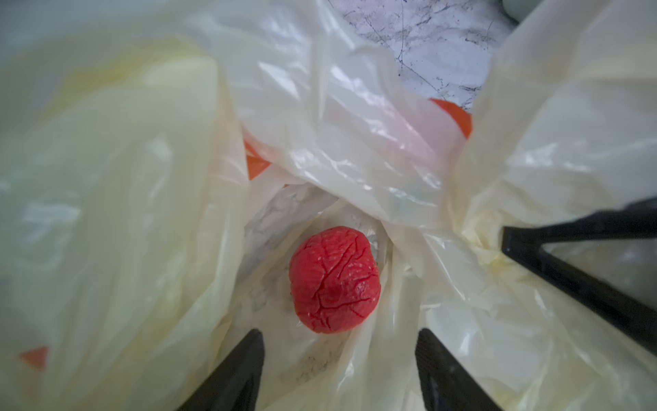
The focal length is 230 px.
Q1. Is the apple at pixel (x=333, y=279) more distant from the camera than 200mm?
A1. No.

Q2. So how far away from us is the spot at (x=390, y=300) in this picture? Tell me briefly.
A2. About 187mm.

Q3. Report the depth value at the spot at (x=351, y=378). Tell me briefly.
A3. Roughly 171mm from the viewpoint.

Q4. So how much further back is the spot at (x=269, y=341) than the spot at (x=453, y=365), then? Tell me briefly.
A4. I'd say 100mm.

